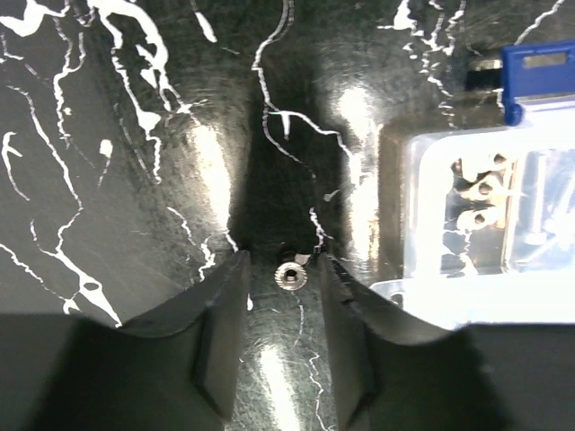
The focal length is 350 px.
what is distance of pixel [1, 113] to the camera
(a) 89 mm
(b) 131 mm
(b)
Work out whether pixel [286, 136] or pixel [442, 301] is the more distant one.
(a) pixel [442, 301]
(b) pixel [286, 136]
(a)
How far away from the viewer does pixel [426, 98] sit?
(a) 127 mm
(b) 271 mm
(a)
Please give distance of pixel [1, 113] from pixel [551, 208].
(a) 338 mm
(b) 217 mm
(b)
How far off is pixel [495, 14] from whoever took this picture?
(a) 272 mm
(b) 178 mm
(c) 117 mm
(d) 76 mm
(c)
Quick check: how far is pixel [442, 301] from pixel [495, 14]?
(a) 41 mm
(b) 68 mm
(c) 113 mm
(c)
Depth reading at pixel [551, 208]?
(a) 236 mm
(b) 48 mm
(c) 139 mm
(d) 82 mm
(c)
